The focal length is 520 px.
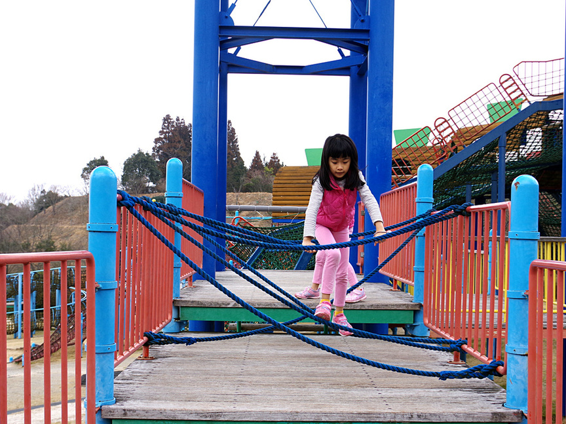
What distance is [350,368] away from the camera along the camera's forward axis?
3.57 metres

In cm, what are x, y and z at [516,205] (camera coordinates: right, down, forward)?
(123, -3, 273)

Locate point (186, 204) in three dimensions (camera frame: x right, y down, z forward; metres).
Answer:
(-0.98, -0.08, 5.21)

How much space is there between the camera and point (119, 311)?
2.91 m

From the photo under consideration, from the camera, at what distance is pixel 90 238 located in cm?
266

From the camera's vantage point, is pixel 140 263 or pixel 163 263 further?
pixel 163 263

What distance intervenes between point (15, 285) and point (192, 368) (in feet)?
91.8

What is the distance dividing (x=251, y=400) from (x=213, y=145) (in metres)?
4.58

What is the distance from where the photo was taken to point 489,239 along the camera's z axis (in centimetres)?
353

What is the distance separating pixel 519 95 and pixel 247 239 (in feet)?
48.6

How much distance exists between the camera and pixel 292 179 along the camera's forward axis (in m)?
25.8

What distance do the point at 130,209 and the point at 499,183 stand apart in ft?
45.4

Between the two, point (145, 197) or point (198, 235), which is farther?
point (198, 235)

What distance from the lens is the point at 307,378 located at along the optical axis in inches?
129

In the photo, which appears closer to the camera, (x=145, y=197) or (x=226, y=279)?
(x=145, y=197)

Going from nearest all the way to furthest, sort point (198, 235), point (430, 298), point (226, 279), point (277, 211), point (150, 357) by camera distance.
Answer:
point (150, 357)
point (430, 298)
point (198, 235)
point (226, 279)
point (277, 211)

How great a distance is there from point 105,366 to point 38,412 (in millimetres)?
9675

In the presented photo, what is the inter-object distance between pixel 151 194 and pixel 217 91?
48374 mm

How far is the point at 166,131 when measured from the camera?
68324 millimetres

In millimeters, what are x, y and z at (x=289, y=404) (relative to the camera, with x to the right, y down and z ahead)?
(36, 1025, 2719)

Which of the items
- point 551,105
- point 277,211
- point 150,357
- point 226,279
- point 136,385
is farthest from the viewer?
point 277,211

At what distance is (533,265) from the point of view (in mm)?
2658

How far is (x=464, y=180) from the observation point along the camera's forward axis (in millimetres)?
18194
